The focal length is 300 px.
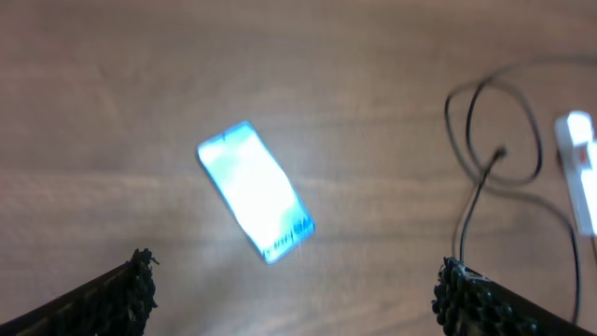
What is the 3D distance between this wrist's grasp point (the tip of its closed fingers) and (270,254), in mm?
271

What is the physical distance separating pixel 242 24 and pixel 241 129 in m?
0.151

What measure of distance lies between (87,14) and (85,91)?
3.83 inches

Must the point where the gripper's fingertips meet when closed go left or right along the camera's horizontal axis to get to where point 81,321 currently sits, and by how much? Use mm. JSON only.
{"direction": "left", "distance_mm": 46}

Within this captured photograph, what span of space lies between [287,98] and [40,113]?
277mm

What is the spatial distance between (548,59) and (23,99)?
0.830 meters

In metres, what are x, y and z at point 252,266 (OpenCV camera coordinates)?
(-0.055, 0.114, 0.353)

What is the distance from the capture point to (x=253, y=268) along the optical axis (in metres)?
0.353

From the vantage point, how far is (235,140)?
367 mm

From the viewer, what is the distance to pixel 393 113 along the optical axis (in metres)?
0.451

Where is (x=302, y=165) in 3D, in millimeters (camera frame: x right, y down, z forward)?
(4, -4, 395)

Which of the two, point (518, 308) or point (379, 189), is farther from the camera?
point (379, 189)

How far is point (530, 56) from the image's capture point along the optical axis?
568mm

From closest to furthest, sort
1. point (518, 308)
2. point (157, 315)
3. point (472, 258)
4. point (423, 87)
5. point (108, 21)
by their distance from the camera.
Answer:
1. point (518, 308)
2. point (157, 315)
3. point (108, 21)
4. point (472, 258)
5. point (423, 87)

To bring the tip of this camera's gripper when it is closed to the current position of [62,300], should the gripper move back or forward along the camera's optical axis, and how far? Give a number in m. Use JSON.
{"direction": "back", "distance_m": 0.031}

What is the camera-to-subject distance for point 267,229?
14.18 inches

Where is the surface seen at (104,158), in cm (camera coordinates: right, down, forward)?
(-21.3, -1.1, 33.0)

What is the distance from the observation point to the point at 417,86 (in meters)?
0.475

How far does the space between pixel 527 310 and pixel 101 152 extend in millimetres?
379

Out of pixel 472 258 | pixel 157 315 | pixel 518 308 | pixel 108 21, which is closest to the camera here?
pixel 518 308

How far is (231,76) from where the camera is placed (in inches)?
15.36

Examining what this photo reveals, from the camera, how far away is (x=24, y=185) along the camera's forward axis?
30.5 centimetres

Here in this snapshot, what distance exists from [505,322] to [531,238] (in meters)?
0.536

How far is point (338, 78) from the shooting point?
0.435m

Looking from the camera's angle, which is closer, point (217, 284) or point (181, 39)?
point (217, 284)

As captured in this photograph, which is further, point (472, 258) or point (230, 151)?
point (472, 258)

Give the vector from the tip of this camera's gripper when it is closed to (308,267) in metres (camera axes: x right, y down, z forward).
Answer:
(0.012, 0.087, 0.276)
